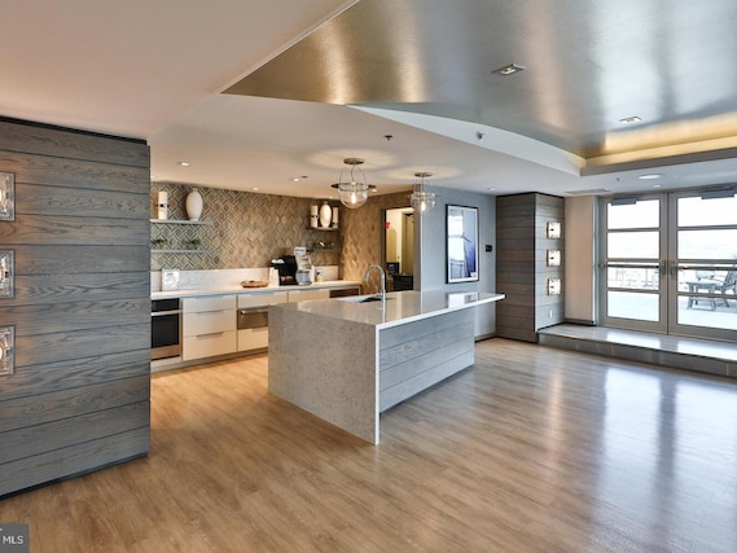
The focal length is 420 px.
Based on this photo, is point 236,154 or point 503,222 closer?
point 236,154

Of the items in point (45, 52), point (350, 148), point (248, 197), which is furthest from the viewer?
point (248, 197)

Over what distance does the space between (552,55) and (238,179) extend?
3.74 m

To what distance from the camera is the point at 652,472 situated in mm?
2780

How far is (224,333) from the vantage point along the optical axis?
17.4 ft

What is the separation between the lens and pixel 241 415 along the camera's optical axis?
144 inches

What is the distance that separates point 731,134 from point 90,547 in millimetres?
5942

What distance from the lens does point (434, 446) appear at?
3.13 metres

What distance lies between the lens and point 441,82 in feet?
8.77

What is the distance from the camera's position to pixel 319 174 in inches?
188

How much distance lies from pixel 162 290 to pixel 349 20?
4.49 m

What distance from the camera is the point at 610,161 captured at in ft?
16.6

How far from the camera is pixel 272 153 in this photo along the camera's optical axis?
12.2ft

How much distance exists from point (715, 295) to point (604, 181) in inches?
92.7

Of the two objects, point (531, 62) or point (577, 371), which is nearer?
point (531, 62)

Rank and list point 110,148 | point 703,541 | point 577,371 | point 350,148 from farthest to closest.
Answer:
1. point 577,371
2. point 350,148
3. point 110,148
4. point 703,541

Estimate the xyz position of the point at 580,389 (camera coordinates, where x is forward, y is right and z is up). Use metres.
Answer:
(4.46, 2.19, -1.17)

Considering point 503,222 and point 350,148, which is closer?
point 350,148

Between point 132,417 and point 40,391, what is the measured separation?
0.58m

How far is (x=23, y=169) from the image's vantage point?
2379 millimetres

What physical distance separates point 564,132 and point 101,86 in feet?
12.7

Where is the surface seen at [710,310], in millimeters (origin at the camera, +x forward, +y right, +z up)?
(6082, 4764, -471)

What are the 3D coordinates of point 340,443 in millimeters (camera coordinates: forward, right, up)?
(3147, -215, -1245)
